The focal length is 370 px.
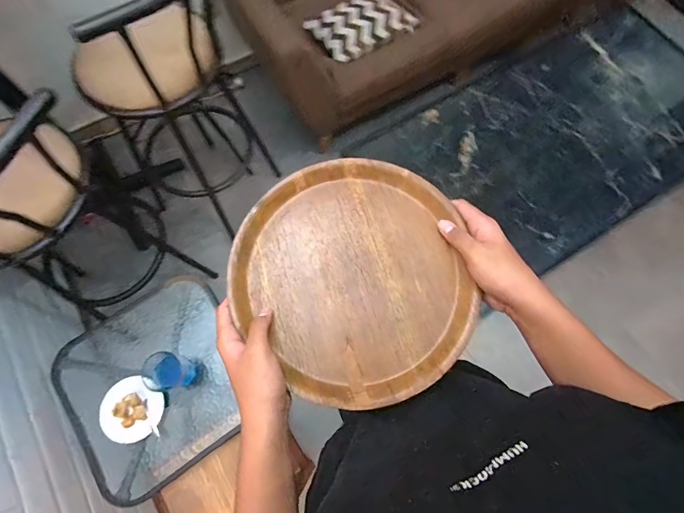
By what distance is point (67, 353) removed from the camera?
3.252 ft

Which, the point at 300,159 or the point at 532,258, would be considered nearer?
the point at 532,258

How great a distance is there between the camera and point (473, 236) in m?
0.440

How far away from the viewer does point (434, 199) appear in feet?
1.550

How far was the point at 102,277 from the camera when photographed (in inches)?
58.23

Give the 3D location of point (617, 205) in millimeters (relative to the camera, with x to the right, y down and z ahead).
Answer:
(828, -152, 1131)

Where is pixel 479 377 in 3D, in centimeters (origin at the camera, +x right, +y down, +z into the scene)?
(13.8, 12.2, 37.7)

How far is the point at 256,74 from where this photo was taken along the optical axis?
5.563 feet

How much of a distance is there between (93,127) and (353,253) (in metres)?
1.314

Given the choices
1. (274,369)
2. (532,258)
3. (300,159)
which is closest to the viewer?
(274,369)

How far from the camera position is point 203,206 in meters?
1.562

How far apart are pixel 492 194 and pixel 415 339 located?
2.765ft

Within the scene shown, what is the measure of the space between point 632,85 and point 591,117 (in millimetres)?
186

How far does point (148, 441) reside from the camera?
0.893 m

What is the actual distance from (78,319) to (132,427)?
0.669 metres

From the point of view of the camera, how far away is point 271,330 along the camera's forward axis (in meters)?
0.439

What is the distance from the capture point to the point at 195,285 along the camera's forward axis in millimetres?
1048

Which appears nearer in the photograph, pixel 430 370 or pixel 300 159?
pixel 430 370

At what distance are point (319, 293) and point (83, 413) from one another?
0.848 meters

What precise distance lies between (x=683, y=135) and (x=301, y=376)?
1506 millimetres

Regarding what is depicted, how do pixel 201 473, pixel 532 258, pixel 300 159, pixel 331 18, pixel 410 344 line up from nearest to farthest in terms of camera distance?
pixel 410 344 → pixel 201 473 → pixel 532 258 → pixel 331 18 → pixel 300 159

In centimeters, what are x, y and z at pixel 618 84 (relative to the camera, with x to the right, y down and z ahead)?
(94.6, -58.7, 128.4)

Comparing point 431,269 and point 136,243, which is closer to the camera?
point 431,269
